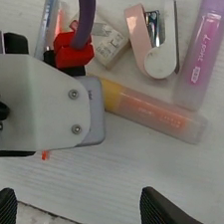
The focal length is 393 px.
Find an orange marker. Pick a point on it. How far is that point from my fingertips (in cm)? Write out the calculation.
Where the fingertips would meet: at (77, 188), depth ≈ 14.9 cm
Orange marker: at (153, 111), depth ≈ 32.1 cm
Ahead = object depth - fingertip depth = 32.1 - 14.9 = 17.2 cm
Right of the fingertips ≈ 6.0 cm
Down from the fingertips ≈ -4.3 cm
Distance = sqrt(ahead^2 + right^2 + down^2) = sqrt(17.2^2 + 6.0^2 + (-4.3)^2) = 18.7 cm
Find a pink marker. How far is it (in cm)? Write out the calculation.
Location: (209, 36)
Edges: (193, 29), (223, 39)
Size in the image = sqrt((223 - 193)^2 + (39 - 29)^2) = 32 px
Actual size ≈ 2.4 cm
Depth = focal length * actual size / size in the image = 393 * 2.4 / 32 = 29.5 cm
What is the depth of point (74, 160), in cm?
35.8
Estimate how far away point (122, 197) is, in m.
0.346
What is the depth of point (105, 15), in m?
0.345
